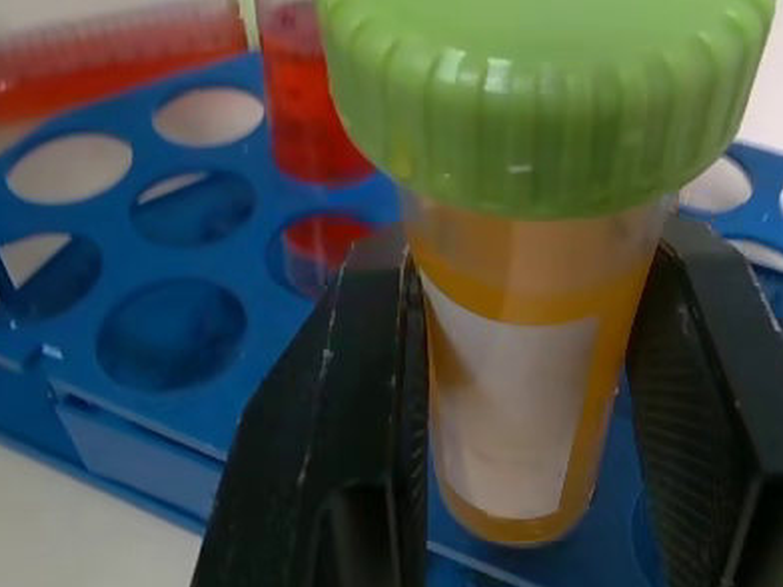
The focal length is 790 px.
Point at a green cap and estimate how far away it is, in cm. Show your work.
Pixel: (546, 8)
Edges: (322, 27), (768, 27)
Size in pixels = 768 - 322 = 446 px
Physical size ≈ 3.3 cm
Depth = focal length · physical size / size in pixels = 790 · 3.3 / 446 = 5.8 cm
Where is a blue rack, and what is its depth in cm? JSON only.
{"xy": [110, 368], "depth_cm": 14.8}
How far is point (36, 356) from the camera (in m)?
0.15
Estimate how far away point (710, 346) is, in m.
0.07
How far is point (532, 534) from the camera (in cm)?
11.0
